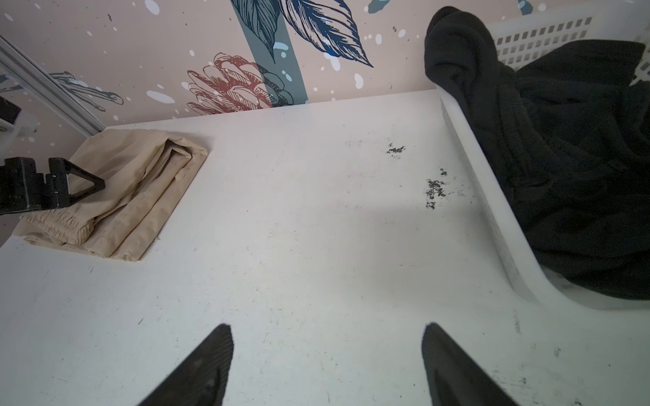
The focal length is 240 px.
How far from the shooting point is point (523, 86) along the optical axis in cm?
30.6

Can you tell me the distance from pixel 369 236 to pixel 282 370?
0.571 feet

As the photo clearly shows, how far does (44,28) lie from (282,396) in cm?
77.7

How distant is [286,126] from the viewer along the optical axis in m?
0.480

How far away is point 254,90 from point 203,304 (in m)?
0.410

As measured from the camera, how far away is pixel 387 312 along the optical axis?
267 mm

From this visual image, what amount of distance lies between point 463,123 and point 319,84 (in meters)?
0.327

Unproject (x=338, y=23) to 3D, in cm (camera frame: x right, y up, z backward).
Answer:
(2.3, 28.7, -40.1)

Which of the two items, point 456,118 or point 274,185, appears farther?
point 274,185

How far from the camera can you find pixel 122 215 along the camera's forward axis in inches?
16.22

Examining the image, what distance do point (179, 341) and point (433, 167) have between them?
40.5 cm

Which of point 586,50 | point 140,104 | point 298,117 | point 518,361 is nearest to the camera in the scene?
point 518,361

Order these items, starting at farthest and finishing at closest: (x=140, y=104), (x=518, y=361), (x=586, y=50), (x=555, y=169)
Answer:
(x=140, y=104), (x=586, y=50), (x=555, y=169), (x=518, y=361)

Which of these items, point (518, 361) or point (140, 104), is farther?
point (140, 104)

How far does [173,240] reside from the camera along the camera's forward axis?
15.61 inches

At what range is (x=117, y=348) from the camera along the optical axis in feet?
1.055

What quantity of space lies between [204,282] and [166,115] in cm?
48.5

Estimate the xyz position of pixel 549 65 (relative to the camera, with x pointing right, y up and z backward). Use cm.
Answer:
(30.5, 17.5, -31.6)

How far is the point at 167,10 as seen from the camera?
42.9cm

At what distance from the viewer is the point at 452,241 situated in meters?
0.289

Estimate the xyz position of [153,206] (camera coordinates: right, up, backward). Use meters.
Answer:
(-0.308, -0.006, -0.436)

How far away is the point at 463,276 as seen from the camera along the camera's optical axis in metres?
0.266

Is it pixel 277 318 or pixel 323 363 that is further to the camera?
pixel 277 318
